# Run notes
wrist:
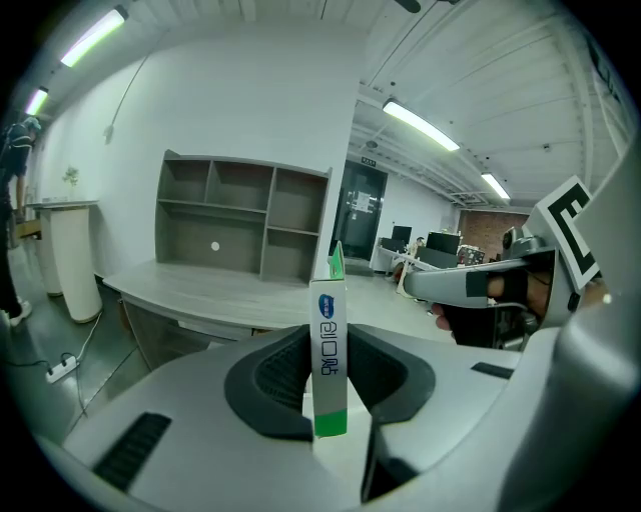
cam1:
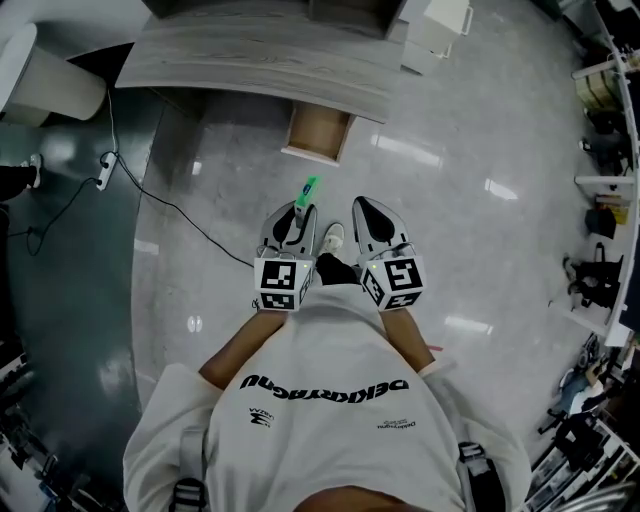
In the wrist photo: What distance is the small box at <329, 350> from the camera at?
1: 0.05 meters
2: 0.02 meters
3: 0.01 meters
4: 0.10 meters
4
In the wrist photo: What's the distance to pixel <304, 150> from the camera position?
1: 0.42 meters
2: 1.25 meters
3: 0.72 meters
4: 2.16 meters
3
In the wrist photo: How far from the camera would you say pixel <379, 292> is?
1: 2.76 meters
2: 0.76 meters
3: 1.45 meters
1
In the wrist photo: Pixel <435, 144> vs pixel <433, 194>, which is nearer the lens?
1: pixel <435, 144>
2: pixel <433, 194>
1
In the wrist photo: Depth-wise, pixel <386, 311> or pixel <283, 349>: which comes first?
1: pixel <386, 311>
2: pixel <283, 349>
2
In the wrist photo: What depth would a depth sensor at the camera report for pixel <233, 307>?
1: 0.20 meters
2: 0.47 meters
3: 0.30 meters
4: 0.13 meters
2
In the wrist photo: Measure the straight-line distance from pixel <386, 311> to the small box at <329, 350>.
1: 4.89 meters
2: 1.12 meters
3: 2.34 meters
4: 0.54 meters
3
